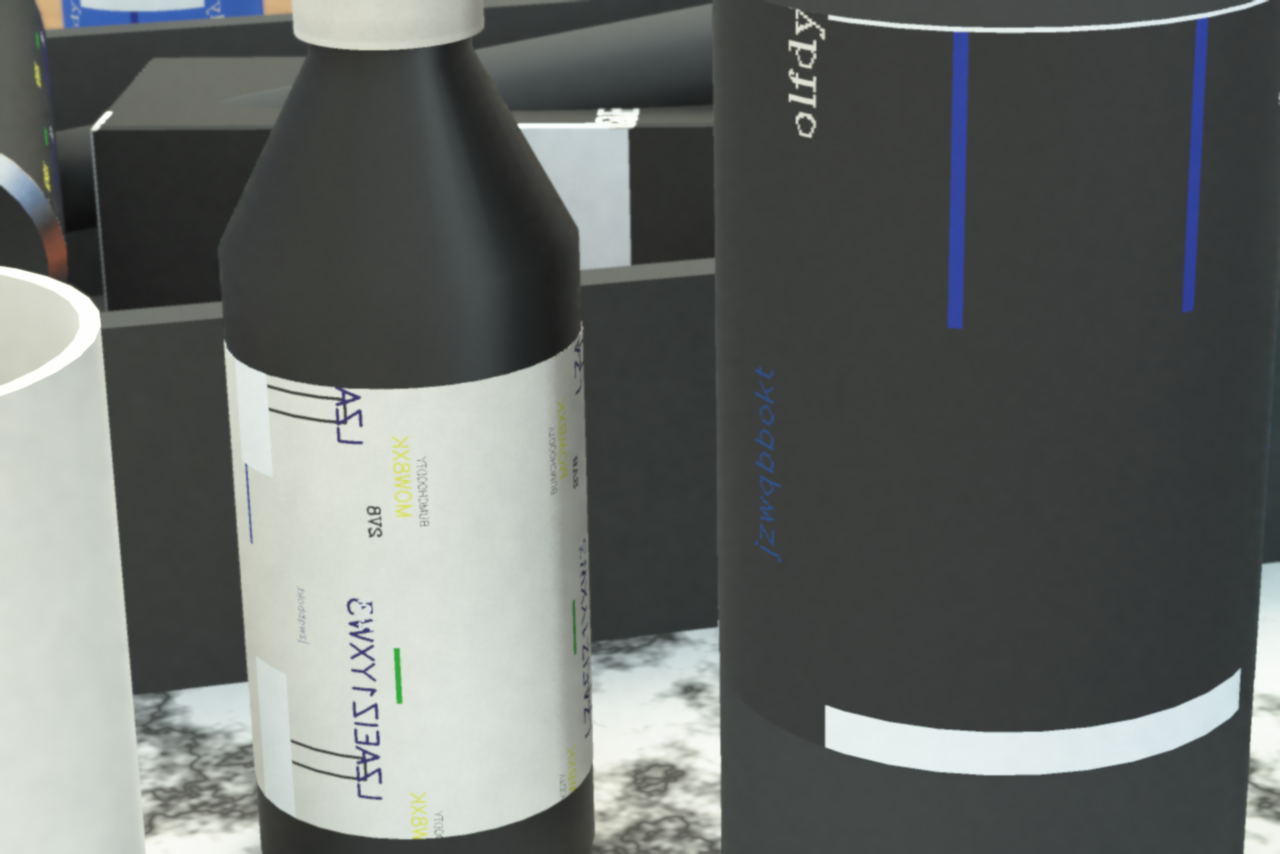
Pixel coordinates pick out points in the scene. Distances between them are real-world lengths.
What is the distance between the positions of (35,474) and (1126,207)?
0.16 meters

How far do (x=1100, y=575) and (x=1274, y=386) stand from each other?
0.18 metres

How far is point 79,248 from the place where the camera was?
792mm

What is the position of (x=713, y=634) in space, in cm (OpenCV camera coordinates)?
(1.5, 4.2, 59.1)

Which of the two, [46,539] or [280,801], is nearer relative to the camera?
[46,539]

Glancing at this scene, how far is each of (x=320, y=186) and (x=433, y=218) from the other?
0.060ft

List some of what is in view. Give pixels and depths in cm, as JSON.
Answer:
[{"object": "bottle", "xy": [409, 454], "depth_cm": 45.8}]

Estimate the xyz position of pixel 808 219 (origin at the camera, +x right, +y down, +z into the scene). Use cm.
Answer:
(2.5, -3.0, 42.7)

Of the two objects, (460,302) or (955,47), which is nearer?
(955,47)

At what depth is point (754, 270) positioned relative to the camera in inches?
17.34

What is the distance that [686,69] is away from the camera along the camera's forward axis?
69.1cm

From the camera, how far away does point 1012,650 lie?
437 mm

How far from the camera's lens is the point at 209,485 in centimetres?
55.8

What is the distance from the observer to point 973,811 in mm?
447

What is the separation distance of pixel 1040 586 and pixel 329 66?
0.14 m

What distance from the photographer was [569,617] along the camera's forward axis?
48.5cm

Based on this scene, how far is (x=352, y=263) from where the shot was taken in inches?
17.69

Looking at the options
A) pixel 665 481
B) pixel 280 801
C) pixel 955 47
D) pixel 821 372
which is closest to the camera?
pixel 955 47
